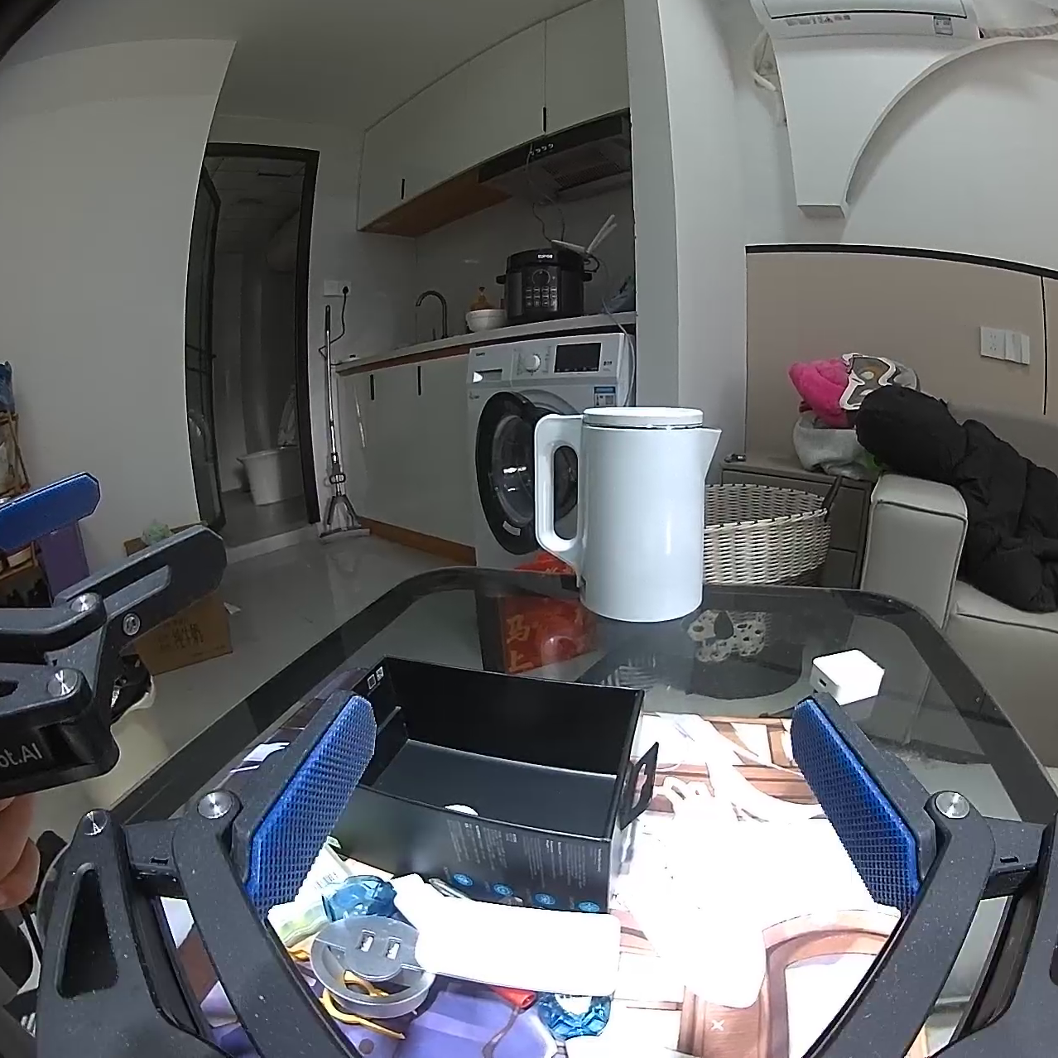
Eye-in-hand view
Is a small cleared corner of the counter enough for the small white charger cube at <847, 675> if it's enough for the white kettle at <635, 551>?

Yes

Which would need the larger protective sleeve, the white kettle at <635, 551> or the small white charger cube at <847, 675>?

The white kettle

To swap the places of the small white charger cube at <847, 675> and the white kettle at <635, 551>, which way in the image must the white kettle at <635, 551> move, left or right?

Right

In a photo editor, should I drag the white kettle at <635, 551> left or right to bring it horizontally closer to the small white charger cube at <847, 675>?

Right

